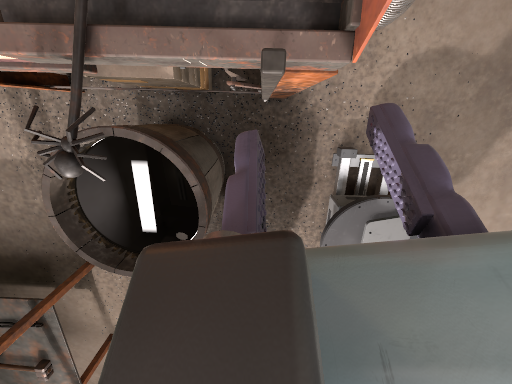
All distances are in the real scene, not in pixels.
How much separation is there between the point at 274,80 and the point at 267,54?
1.20 inches

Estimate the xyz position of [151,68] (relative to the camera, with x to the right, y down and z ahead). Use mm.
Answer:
(-251, -297, 547)

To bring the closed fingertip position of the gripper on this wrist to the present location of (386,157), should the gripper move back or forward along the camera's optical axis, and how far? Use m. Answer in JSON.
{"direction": "back", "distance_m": 0.029}

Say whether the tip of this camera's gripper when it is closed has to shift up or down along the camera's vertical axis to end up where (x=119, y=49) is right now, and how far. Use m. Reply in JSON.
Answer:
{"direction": "up", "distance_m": 0.126}

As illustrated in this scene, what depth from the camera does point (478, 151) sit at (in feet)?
3.378

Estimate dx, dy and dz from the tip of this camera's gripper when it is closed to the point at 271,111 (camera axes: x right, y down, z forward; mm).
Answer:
(64, -325, 879)

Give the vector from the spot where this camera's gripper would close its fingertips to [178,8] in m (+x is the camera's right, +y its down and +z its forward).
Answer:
(-0.089, -0.177, 0.137)

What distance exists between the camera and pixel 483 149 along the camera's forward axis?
1.026 m

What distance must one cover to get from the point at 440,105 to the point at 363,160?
14.90 inches

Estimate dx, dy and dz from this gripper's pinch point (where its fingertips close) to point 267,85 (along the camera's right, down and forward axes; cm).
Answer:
(0.6, -5.7, 6.1)

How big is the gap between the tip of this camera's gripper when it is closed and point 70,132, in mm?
236

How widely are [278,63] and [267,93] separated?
16.1cm

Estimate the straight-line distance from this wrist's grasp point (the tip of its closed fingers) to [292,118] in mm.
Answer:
948

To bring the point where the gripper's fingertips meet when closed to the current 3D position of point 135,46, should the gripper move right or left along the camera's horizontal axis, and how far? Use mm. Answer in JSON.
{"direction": "left", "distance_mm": 131}

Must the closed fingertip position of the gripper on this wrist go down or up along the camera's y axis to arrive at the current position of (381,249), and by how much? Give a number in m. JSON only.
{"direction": "down", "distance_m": 0.039}

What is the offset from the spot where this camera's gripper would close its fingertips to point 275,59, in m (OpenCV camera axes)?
(0.007, -0.041, 0.000)

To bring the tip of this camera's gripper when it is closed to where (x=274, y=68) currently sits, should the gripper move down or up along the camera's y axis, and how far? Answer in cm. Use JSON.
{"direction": "up", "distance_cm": 3.7}

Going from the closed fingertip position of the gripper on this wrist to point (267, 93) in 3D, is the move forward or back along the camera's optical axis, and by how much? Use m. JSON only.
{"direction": "forward", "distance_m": 0.153}

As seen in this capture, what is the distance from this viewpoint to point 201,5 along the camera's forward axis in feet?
0.824

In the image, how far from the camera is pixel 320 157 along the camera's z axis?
105.8 centimetres
